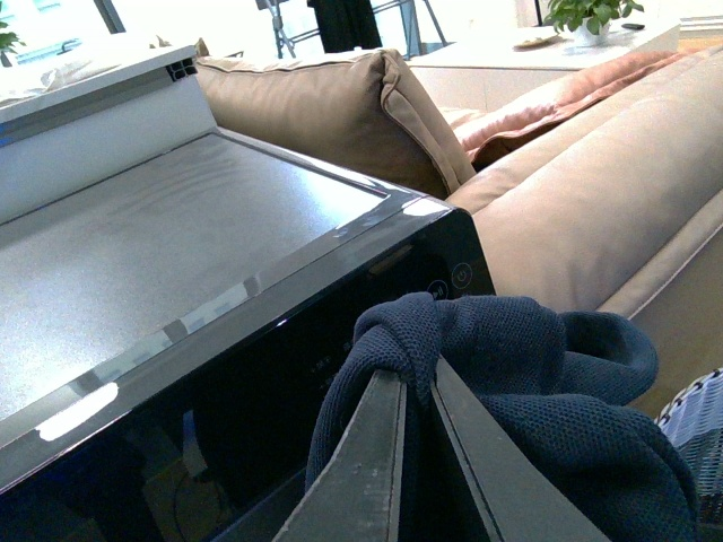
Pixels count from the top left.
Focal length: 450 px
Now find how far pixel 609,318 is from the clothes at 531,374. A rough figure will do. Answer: Roughly 5 cm.
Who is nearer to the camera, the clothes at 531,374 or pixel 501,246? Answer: The clothes at 531,374.
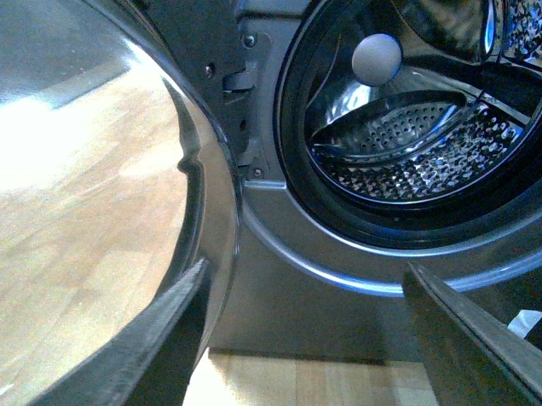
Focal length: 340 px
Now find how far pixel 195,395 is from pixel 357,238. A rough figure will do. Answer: Roughly 39 cm.
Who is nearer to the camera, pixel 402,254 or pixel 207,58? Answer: Pixel 207,58.
